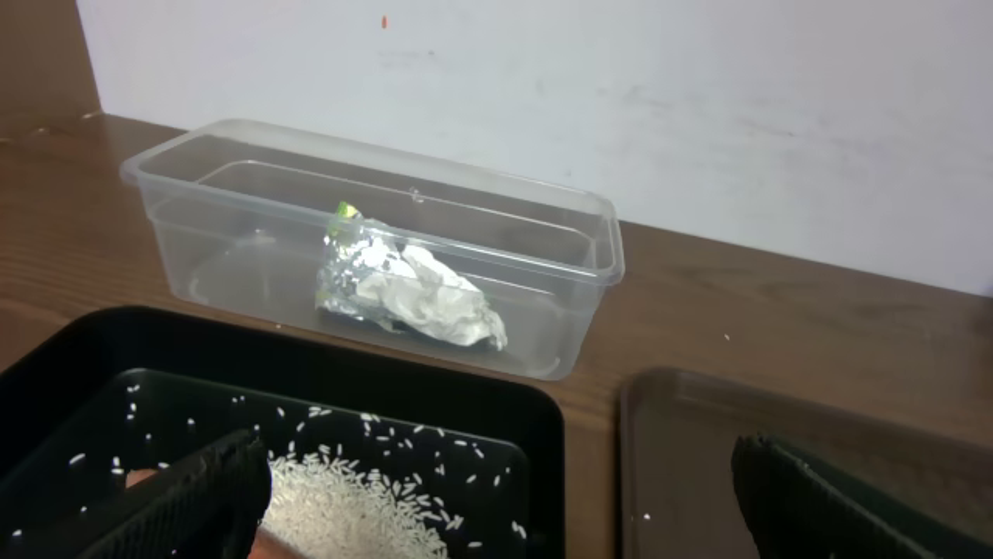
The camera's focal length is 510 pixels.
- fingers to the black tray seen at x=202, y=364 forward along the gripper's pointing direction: 6.8 in.
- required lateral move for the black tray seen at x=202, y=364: Left.
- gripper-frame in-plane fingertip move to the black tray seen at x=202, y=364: Left: 6.9 in / down: 4.0 in.
